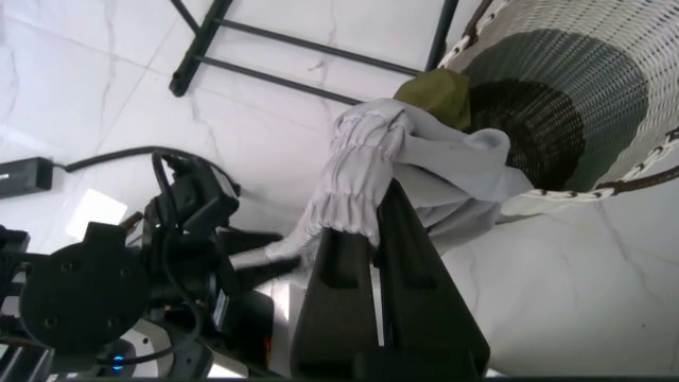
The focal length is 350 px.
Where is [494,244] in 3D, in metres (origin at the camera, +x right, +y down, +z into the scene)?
(0.411, 0.141, 0.878)

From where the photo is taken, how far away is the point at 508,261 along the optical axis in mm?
863

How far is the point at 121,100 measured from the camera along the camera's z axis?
1.087 m

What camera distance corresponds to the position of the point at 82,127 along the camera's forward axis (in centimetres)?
106.9

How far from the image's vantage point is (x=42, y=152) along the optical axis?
105.5cm

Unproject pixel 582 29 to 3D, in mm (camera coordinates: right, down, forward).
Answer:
(427, -277, 580)

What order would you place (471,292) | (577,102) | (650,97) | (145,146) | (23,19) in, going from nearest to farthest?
(650,97)
(577,102)
(471,292)
(145,146)
(23,19)

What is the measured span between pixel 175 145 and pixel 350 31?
64.1 centimetres

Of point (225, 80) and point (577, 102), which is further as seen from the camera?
point (225, 80)

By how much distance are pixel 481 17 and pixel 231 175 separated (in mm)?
738

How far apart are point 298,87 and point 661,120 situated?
2.719 ft

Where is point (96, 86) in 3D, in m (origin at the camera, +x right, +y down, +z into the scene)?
(-0.784, -0.338, 1.108)

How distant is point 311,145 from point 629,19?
2.349ft

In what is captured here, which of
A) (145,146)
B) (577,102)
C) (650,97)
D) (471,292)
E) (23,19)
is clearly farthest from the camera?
(23,19)

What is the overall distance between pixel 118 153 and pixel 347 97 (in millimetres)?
714

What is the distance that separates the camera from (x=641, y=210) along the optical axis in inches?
33.96

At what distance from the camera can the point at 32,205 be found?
101.9 centimetres

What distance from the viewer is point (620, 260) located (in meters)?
0.838

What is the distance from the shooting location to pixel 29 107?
1102 millimetres

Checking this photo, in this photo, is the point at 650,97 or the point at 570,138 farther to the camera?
the point at 570,138

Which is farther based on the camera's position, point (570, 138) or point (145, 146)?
point (145, 146)

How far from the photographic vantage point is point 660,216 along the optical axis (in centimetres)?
85.4

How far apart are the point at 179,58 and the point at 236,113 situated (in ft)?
0.947
